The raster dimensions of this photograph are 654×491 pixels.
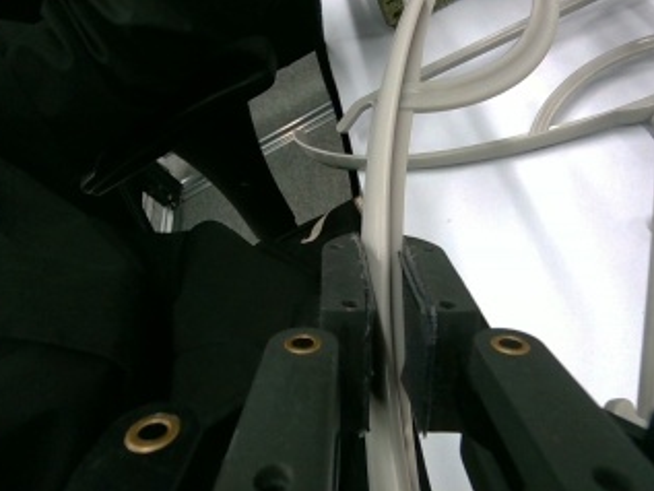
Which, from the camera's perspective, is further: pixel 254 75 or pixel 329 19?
pixel 329 19

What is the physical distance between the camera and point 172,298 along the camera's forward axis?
351mm

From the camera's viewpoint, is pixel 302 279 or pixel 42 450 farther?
pixel 302 279

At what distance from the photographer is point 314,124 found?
1.364 m

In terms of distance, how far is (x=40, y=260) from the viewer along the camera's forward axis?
28.1cm

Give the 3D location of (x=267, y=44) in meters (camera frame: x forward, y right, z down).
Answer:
(0.409, -0.054, -0.183)

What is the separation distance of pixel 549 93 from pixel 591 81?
0.022 m

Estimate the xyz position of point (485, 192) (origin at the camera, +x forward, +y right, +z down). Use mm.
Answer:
(255, 91, -30)

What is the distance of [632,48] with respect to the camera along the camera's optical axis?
24.3 cm

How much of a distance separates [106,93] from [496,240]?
321 millimetres

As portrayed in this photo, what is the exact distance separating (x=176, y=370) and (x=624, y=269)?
0.272 metres

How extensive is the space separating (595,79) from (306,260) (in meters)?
0.252

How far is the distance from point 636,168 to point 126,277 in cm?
30.8

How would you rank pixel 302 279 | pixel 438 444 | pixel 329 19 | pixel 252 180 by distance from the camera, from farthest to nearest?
pixel 252 180 > pixel 329 19 > pixel 302 279 > pixel 438 444

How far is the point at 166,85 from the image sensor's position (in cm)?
38.4

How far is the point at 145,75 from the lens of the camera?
364 millimetres

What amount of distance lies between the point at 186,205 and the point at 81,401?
140.6 cm

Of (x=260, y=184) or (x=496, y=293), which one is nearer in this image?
(x=496, y=293)

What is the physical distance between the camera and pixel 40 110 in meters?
0.352

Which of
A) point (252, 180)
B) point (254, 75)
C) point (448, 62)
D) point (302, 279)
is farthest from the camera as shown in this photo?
point (252, 180)

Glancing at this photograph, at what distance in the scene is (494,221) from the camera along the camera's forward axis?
24.3cm

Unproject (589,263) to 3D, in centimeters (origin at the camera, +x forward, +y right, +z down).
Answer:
(20.8, 12.4, 0.8)

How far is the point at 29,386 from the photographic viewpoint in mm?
231
